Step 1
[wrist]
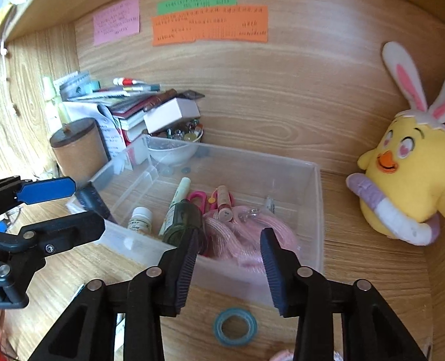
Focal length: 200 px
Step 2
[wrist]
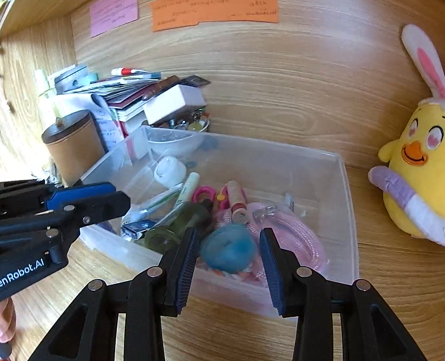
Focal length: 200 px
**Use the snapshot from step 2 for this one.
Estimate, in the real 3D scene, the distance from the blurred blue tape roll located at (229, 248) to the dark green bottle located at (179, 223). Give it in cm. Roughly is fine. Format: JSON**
{"value_cm": 5}

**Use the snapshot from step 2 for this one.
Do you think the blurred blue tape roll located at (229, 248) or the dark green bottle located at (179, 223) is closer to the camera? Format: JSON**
{"value": "blurred blue tape roll"}

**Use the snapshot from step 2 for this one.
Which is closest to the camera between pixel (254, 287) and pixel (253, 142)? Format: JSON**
{"value": "pixel (254, 287)"}

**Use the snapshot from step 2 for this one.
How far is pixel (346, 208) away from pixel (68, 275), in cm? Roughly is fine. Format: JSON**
{"value_cm": 30}

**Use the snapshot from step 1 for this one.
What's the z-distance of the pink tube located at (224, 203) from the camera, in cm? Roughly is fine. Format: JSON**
{"value_cm": 23}

